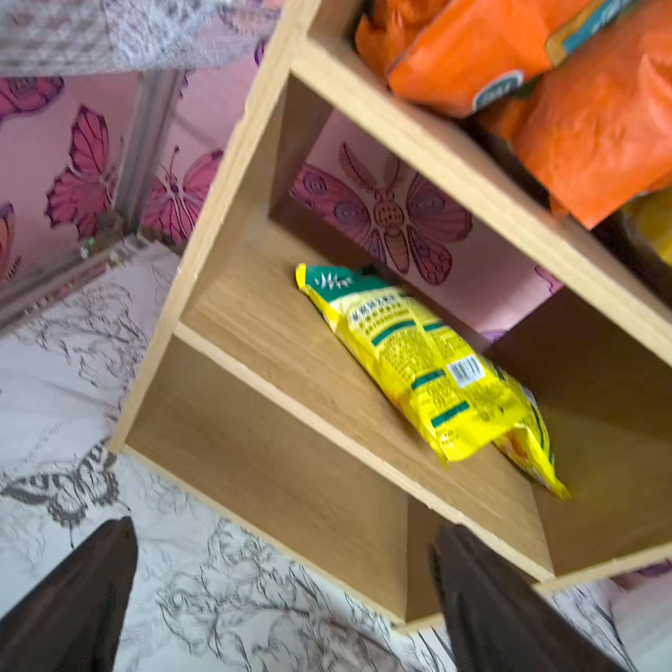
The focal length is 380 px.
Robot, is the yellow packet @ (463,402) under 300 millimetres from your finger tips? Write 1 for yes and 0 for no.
1
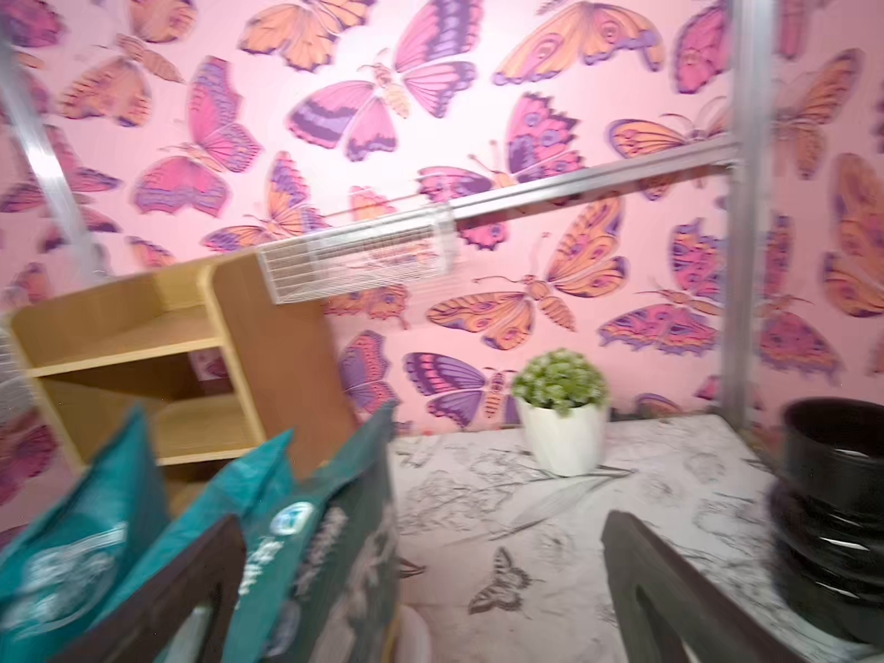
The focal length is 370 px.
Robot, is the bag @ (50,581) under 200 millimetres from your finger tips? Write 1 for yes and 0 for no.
0
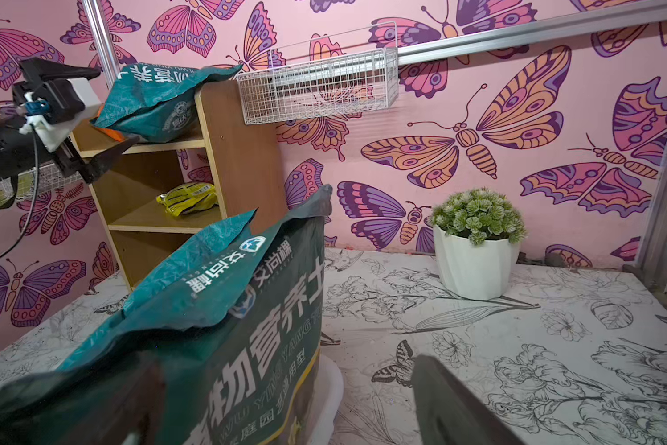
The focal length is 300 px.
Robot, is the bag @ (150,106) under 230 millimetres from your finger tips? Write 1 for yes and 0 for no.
0
